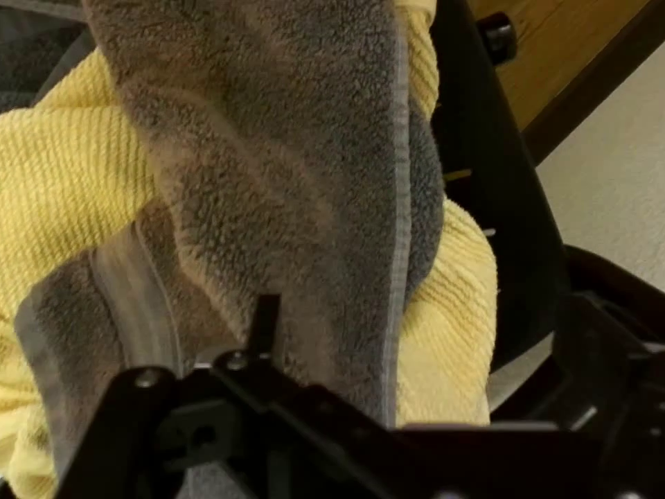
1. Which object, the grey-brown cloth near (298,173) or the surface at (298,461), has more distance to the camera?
I think the grey-brown cloth near (298,173).
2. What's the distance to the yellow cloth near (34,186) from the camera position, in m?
0.308 meters, roughly.
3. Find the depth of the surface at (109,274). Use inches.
Around 11.7 inches.
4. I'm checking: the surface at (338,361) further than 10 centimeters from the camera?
Yes
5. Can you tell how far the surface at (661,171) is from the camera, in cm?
Depth: 54.6 centimeters.
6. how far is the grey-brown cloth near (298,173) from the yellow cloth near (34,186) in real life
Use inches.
It's about 6.7 inches.
